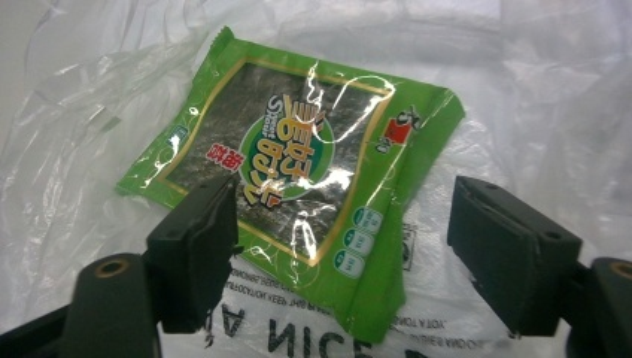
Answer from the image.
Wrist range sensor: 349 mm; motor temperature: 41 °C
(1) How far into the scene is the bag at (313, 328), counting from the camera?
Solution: 14.3 centimetres.
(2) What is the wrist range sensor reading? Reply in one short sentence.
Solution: The wrist range sensor reads 349 mm.
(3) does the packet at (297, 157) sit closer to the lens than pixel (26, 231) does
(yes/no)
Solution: yes
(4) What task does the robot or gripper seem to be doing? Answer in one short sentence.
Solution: It seems to be reaching to pick up a green packet lying on clear plastic.
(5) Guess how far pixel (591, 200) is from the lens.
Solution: Close to 13.2 centimetres.
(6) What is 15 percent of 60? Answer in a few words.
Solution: It is 9.
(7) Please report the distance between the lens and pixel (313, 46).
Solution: Estimated at 19.3 centimetres.
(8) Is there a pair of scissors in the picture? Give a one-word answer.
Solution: No
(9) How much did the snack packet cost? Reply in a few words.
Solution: Can't tell from the photo.
